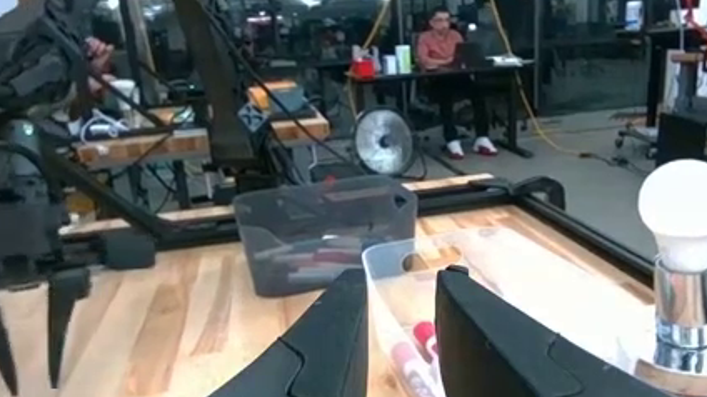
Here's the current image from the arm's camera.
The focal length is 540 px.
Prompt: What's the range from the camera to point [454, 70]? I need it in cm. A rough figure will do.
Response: 358 centimetres.

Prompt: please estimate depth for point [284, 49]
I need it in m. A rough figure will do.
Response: 3.97 metres.

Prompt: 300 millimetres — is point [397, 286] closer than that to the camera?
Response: No.

